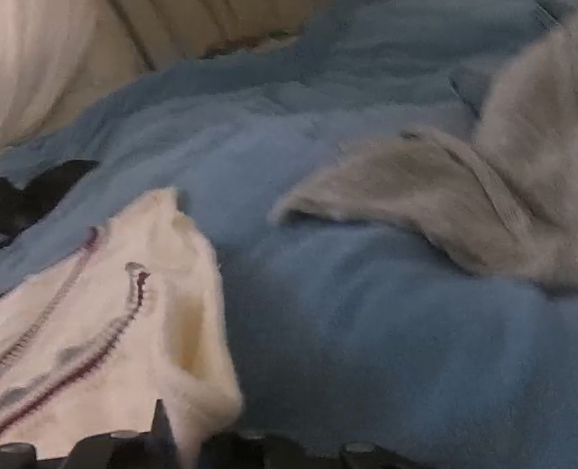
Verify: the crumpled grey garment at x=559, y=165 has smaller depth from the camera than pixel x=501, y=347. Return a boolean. False
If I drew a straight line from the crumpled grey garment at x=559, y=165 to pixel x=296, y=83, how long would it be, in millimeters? Around 1039 millimetres
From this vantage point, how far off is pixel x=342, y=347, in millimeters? Around 174 millimetres
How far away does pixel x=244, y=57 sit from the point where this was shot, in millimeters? Around 1486 millimetres
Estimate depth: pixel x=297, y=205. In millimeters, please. Around 274 millimetres
